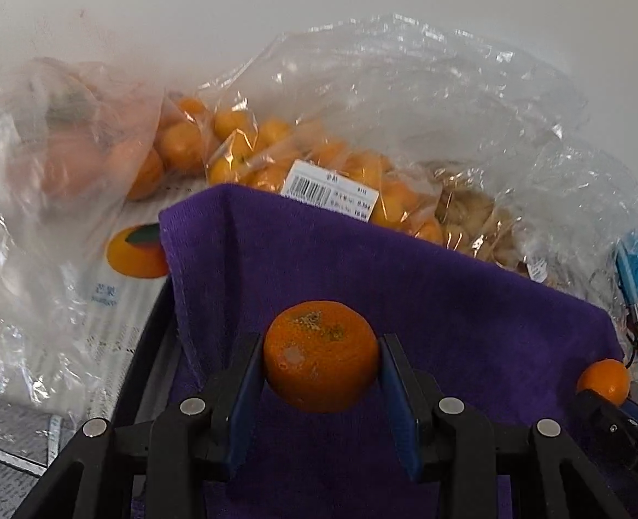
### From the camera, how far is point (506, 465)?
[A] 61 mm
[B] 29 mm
[A]

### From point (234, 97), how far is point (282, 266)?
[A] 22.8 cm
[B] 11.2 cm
[B]

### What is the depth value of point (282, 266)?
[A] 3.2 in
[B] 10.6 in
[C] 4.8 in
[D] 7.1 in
[D]

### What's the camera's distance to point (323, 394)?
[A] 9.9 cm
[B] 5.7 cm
[A]

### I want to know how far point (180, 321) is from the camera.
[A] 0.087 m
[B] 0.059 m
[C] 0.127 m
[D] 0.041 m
[C]

